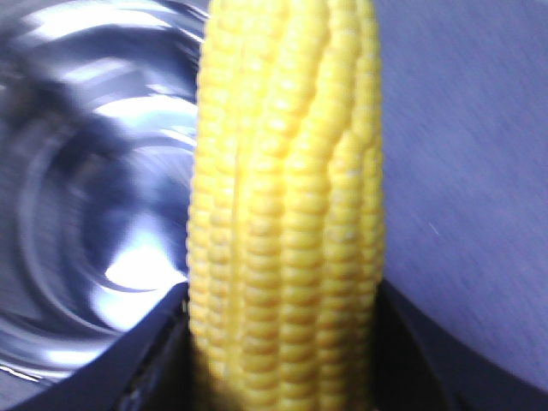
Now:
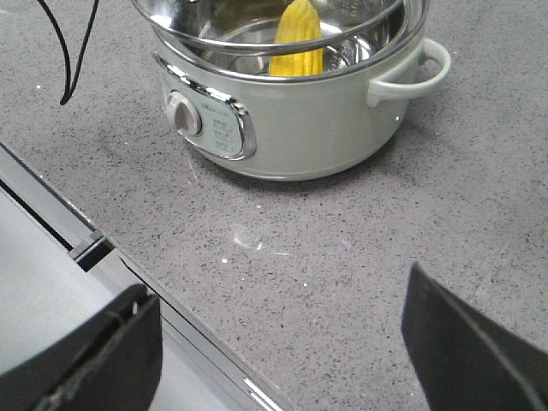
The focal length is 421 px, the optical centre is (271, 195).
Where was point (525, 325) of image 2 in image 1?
out of view
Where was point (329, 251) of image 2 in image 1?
out of view
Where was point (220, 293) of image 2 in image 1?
out of view
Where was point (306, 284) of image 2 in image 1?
out of view
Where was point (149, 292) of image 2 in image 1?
on the gripper
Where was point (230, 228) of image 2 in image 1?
out of view
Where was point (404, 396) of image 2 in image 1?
out of view
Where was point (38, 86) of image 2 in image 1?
out of view
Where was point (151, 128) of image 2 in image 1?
out of view
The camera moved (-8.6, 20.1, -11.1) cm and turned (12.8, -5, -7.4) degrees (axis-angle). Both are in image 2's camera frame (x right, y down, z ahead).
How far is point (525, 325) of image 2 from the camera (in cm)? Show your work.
In image 1: out of view, so can't triangulate
Depth by eye ≈ 32.4 cm
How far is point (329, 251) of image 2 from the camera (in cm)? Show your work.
In image 1: out of view, so can't triangulate
Depth by eye ≈ 36.7 cm
